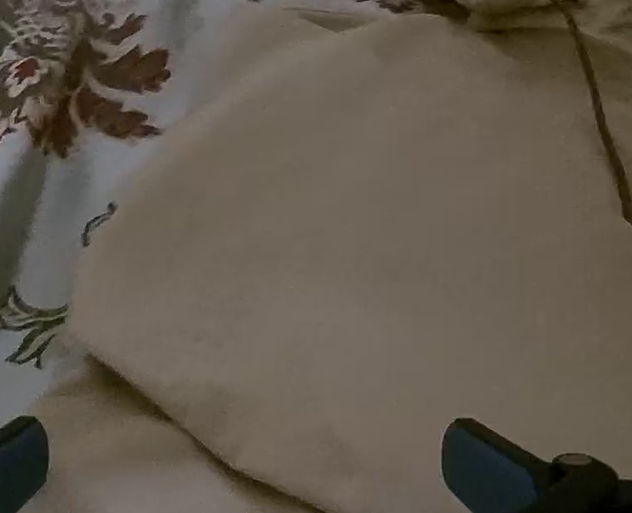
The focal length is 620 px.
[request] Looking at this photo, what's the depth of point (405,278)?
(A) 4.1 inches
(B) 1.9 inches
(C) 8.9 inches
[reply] (C) 8.9 inches
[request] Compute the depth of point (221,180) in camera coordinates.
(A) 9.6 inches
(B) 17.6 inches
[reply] (A) 9.6 inches
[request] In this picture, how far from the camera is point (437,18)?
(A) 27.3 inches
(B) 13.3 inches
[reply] (B) 13.3 inches
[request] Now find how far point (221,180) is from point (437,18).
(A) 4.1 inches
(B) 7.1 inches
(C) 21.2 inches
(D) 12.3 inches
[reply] (B) 7.1 inches
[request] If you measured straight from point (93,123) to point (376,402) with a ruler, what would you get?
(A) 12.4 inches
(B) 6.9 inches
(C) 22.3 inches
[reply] (B) 6.9 inches
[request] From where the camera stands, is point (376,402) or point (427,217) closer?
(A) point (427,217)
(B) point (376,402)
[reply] (B) point (376,402)
